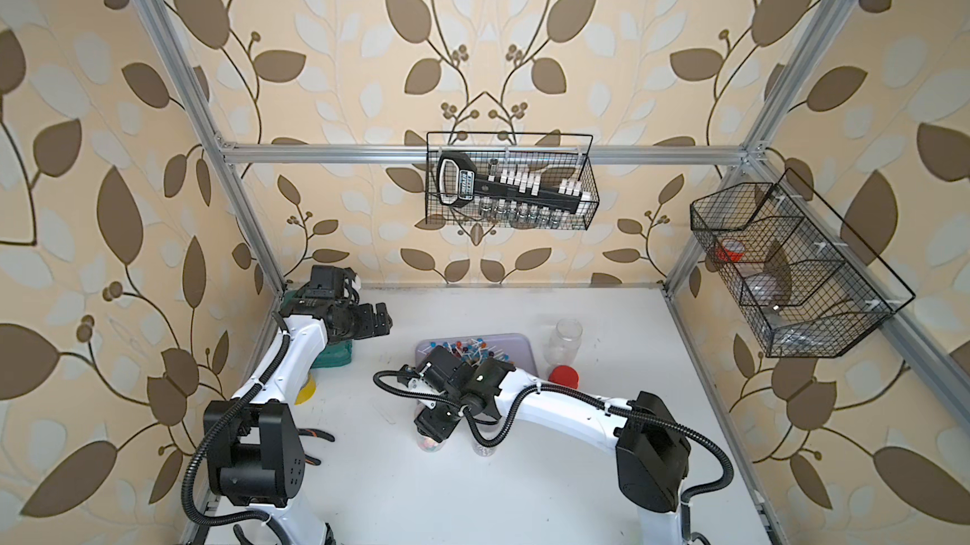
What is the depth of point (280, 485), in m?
0.48
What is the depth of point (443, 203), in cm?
93.0
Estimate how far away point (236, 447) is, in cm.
50.2
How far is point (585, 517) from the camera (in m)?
0.83
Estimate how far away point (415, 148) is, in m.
0.91
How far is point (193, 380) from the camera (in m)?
0.89
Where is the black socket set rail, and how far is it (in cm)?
(457, 183), 87.6 cm
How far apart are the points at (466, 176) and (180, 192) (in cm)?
58.4
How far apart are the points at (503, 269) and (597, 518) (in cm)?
69.9
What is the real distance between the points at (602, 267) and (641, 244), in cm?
11.7
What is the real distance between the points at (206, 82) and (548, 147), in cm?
73.7
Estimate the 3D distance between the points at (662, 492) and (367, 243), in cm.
92.2
